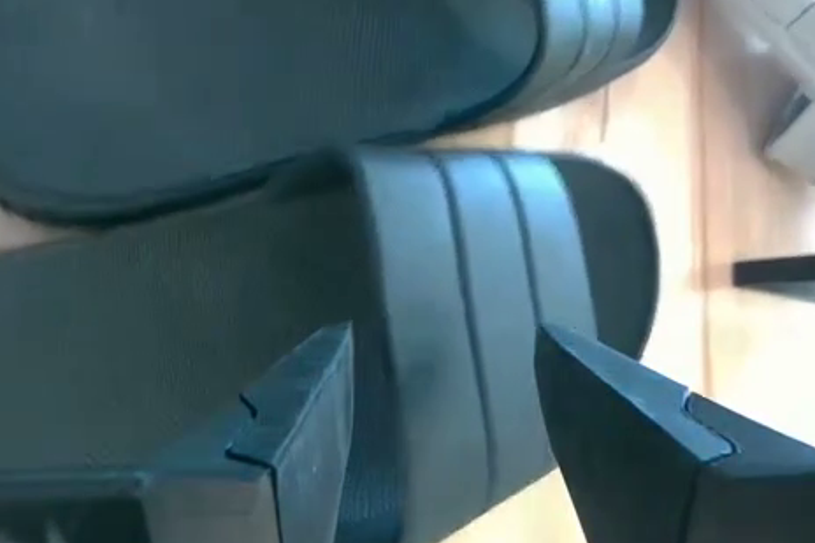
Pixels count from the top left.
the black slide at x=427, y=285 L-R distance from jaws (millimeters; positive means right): -6
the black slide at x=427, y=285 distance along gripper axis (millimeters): 11
